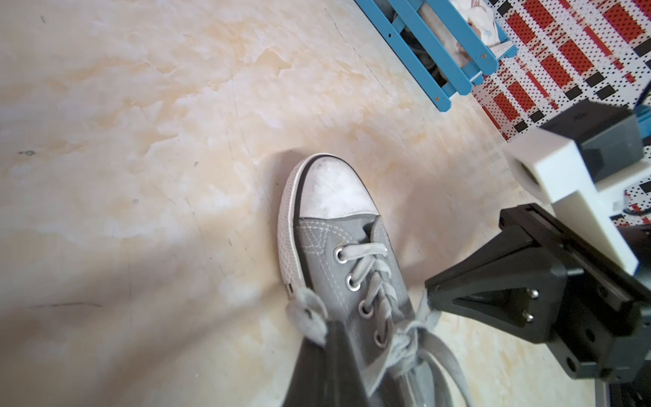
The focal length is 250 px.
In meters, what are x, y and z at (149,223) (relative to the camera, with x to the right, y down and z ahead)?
(-0.100, 0.010, 0.140)

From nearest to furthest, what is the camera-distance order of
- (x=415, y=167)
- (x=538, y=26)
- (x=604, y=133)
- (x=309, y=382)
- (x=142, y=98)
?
(x=309, y=382) → (x=604, y=133) → (x=142, y=98) → (x=415, y=167) → (x=538, y=26)

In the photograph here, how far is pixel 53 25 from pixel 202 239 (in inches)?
6.40

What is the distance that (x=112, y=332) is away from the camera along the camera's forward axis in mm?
116

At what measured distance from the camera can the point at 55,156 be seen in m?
0.130

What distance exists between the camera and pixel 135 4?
0.195 meters

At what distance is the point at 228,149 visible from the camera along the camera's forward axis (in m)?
0.186

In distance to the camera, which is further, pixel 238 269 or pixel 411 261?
pixel 411 261

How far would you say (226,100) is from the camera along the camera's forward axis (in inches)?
8.01

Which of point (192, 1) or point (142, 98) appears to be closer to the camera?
point (142, 98)

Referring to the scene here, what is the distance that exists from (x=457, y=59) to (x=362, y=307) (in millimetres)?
411

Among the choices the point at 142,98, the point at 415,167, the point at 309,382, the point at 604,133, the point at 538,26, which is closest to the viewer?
the point at 309,382

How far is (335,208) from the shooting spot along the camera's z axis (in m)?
0.165

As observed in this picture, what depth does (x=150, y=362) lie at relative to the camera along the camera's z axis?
0.119 meters

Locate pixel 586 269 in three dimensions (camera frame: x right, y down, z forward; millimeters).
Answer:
(159, 38, 154)

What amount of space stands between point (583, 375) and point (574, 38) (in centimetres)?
63.4

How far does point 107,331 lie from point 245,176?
11.0cm

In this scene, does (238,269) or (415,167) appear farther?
(415,167)

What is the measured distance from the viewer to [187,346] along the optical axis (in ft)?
0.421

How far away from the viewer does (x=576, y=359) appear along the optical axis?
0.512 feet

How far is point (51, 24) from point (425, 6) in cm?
44.8

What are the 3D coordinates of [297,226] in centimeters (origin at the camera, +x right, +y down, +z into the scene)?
(-1.8, 1.4, 15.8)

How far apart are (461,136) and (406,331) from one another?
40.2 centimetres
